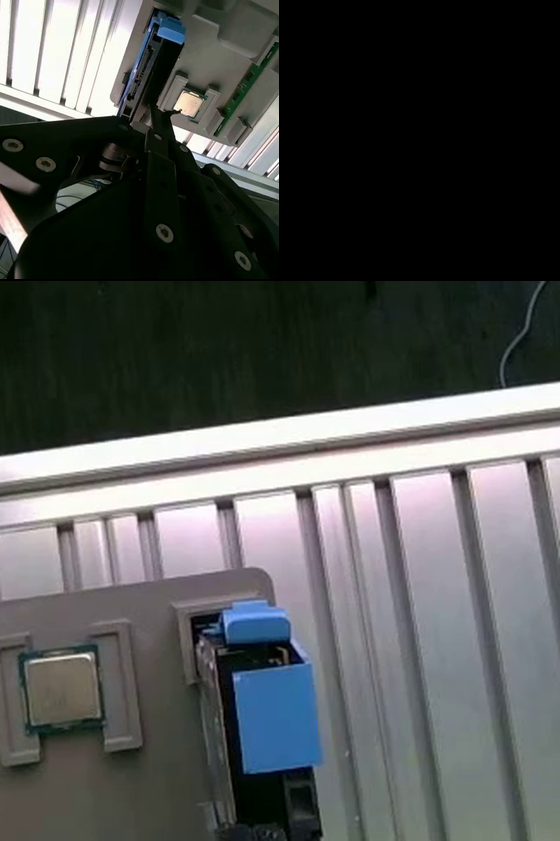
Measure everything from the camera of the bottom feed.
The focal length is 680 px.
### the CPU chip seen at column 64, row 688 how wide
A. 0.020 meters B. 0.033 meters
B

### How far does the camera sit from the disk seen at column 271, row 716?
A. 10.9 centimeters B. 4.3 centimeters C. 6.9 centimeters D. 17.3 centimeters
D

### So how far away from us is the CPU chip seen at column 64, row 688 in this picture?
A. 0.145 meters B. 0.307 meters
B

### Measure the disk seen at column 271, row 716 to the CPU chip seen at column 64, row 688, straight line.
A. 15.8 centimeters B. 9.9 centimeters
A

